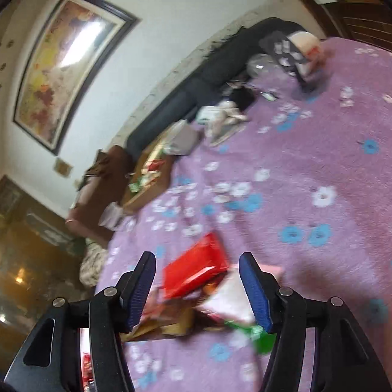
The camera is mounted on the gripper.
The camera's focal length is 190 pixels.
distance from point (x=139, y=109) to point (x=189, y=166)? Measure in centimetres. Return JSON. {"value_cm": 147.2}
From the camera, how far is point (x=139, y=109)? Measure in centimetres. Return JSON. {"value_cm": 156.6}
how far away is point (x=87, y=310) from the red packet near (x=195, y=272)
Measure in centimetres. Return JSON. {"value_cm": 15.3}
